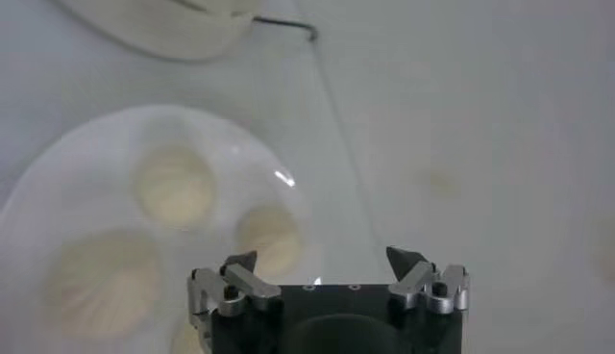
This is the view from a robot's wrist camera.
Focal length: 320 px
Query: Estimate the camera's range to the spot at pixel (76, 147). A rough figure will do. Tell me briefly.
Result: 26cm, roughly.
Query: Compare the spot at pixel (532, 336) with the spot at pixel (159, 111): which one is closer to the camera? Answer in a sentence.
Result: The spot at pixel (159, 111) is closest.
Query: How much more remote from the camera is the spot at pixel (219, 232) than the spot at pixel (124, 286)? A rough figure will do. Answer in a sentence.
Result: I'd say 8cm.
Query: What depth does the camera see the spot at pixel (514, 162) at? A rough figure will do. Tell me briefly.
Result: About 43cm.
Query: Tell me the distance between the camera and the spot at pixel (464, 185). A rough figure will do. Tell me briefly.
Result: Estimated at 47cm.
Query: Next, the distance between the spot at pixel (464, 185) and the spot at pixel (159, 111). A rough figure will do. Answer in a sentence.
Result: The distance is about 42cm.
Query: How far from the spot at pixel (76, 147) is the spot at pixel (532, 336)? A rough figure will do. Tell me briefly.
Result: Best guess: 58cm.
